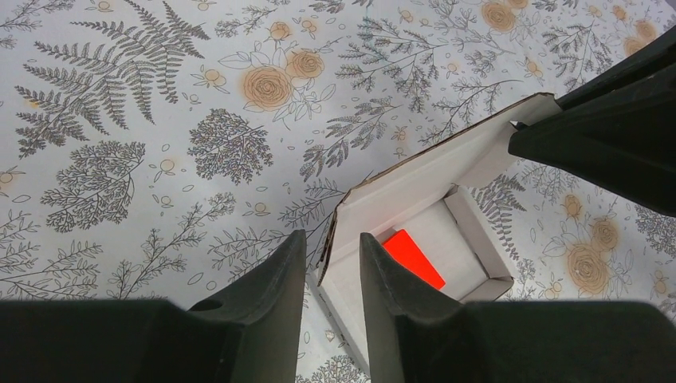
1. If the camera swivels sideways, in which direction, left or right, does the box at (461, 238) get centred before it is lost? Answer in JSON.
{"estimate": "right"}
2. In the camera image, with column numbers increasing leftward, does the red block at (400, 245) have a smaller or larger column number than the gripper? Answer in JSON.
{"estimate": "smaller"}
